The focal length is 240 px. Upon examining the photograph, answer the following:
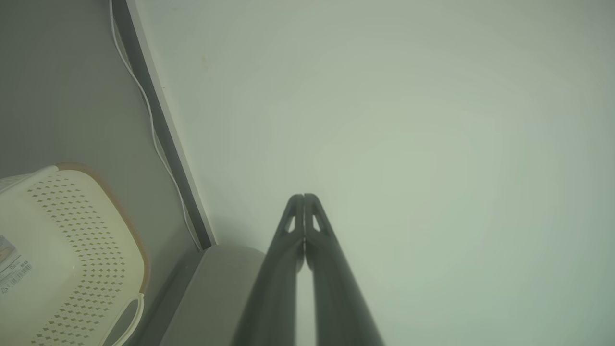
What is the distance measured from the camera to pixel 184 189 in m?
0.837

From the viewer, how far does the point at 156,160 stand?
73.4cm

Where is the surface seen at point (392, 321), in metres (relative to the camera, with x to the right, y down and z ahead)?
(0.401, 0.662, 1.109)

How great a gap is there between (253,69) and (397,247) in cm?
81.3

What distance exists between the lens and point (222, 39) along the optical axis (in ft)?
1.974

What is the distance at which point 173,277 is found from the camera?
768mm

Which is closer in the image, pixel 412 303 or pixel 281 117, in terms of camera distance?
pixel 281 117

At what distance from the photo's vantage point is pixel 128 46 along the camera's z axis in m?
0.607

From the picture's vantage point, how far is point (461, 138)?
70.9 centimetres

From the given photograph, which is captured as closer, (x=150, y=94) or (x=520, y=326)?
(x=150, y=94)

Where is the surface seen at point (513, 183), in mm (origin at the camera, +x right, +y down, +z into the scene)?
(642, -2, 712)

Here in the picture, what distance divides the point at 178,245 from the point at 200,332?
0.352 meters

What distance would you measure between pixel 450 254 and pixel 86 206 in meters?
1.115

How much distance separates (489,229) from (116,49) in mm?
1286

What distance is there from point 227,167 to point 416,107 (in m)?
0.623

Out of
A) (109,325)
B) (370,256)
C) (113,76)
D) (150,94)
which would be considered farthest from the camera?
(370,256)

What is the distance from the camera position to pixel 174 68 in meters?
0.641

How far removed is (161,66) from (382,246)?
96.7cm

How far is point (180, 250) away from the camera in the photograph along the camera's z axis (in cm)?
82.9

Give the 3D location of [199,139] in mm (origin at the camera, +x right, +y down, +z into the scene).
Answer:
(-352, -143, 746)

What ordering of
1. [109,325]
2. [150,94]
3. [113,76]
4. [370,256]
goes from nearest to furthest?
[109,325], [113,76], [150,94], [370,256]

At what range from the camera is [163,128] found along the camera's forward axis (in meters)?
0.721

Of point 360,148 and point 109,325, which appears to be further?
point 360,148
